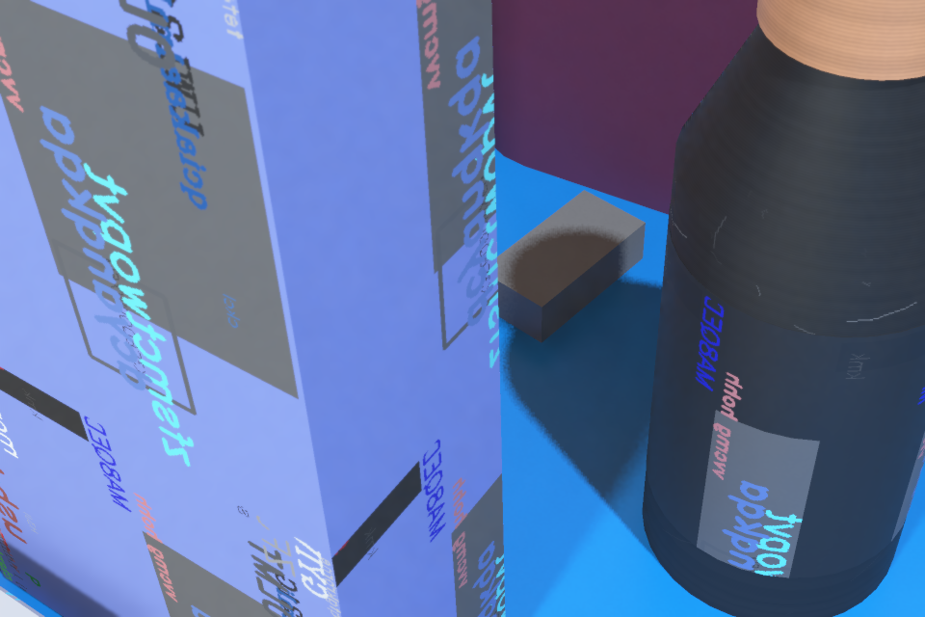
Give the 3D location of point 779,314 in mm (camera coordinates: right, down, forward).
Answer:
(46, 1, 203)

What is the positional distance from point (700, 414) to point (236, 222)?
0.361 feet

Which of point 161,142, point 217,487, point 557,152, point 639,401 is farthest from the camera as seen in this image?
point 557,152

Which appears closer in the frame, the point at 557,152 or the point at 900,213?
the point at 900,213

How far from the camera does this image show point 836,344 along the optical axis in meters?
0.203

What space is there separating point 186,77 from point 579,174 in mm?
222

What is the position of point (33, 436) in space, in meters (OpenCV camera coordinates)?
(-0.066, 0.020, 0.212)

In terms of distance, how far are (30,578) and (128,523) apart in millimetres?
59

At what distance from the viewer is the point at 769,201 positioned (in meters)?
0.195

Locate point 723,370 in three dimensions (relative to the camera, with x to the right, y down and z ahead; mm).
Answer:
(41, 10, 217)

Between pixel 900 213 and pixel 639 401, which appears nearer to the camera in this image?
pixel 900 213

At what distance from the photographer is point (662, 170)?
1.083 ft

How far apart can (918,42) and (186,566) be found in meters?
0.127

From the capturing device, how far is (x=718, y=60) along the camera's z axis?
0.302m

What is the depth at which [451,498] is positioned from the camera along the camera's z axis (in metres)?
0.202

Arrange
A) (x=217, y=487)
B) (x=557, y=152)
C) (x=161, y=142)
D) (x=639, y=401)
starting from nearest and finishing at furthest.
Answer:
(x=161, y=142) → (x=217, y=487) → (x=639, y=401) → (x=557, y=152)

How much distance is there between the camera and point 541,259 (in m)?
0.312

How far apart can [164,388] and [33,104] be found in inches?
1.63

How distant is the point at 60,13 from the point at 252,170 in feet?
0.083

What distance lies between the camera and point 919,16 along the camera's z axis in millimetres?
176

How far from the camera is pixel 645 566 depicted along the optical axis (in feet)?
0.871

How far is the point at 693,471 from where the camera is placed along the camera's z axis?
23.9cm
